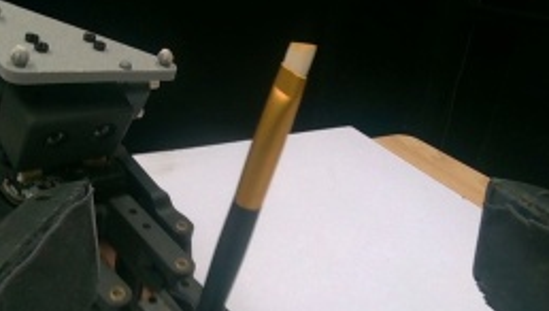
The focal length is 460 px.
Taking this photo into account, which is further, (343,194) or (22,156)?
(343,194)

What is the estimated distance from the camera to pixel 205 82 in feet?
3.871

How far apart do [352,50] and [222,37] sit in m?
0.439

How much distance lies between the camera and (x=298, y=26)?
4.166 ft

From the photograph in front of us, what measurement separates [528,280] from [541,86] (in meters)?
1.496

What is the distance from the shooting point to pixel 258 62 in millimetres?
1242

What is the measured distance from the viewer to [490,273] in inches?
3.66

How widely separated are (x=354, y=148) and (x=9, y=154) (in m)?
0.457

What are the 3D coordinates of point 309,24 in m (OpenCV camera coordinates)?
(0.094, -0.357, 1.286)

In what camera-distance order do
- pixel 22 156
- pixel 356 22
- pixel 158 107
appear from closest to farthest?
pixel 22 156 < pixel 158 107 < pixel 356 22

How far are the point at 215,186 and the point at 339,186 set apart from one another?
0.128 meters

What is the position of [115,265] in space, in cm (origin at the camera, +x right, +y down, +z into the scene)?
(-6.8, 4.7, 19.4)

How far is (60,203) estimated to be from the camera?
77 mm

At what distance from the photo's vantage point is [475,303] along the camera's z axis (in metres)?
0.340

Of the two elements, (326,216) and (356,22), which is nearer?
(326,216)

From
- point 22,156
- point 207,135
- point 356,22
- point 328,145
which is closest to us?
point 22,156

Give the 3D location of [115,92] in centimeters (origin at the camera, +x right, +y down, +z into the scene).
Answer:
(-6.1, -2.4, 17.6)

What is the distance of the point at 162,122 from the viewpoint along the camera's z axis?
3.806ft

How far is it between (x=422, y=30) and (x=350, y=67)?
10.14 inches

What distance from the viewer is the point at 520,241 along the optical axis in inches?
3.31

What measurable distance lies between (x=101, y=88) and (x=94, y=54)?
0.015 m

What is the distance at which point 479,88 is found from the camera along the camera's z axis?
143.1 cm

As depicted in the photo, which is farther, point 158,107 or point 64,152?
point 158,107
